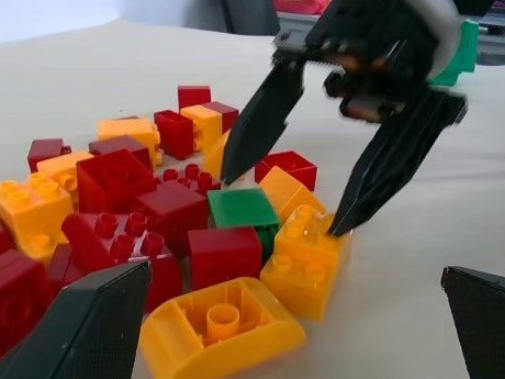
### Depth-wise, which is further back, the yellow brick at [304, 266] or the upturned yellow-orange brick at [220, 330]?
It's the yellow brick.

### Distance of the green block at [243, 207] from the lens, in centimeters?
Somewhere near 21.2cm.

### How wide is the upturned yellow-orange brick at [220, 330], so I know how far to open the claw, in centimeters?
Roughly 3.4cm.

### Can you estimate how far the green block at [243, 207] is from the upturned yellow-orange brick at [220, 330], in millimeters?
Close to 74mm.

